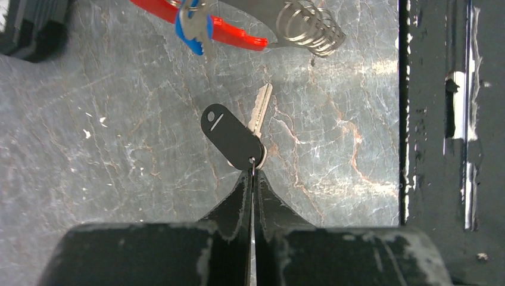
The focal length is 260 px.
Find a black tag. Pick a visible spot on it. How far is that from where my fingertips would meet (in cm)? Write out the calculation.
Where the fingertips would meet: pixel (253, 176), depth ≈ 14.9 cm
Black tag: pixel (230, 136), depth ≈ 15.2 cm
Ahead = object depth − fingertip depth = 15.2 − 14.9 = 0.3 cm
Right of the fingertips ≈ -1.3 cm
Down from the fingertips ≈ -2.3 cm
Total distance = √(ahead² + right² + down²) = √(0.3² + (-1.3)² + (-2.3)²) = 2.7 cm
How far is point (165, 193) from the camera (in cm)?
29.4
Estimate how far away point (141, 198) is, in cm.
29.6
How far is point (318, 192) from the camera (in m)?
0.28
